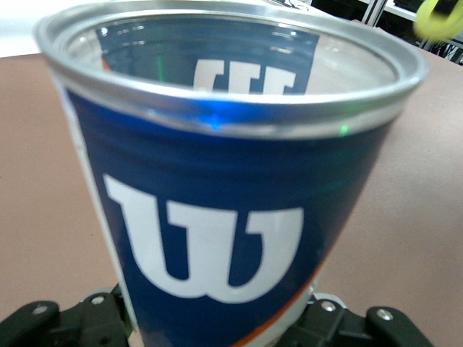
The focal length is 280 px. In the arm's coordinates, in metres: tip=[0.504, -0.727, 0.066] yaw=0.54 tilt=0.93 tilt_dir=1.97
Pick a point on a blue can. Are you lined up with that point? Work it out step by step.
Blue can: at (230, 122)
Going straight down, the gripper lands at: (204, 324)
Gap right in the image ~ -0.013 m (measured parallel to the ground, though from here the point appears right of the landing spot)
Gap up in the image ~ -0.030 m (measured parallel to the ground, though from here the point appears above the landing spot)
Image right, in the arm's axes = (cos(yaw), sin(yaw)) = (cos(0.54), sin(0.54)) = (0.858, 0.514)
Image up, in the arm's axes = (-sin(yaw), cos(yaw)) = (-0.514, 0.858)
Move = gap right * image right + gap up * image up = -0.013 * (0.858, 0.514) + (-0.030) * (-0.514, 0.858) = (0.004, -0.032) m
New position = tip + move = (0.504, -0.727) + (0.004, -0.032) = (0.508, -0.759) m
Length of the move = sqrt(0.004**2 + (-0.032)**2) = 0.032 m
Lined up (within 0.02 m)? 0.032 >= 0.02, so no
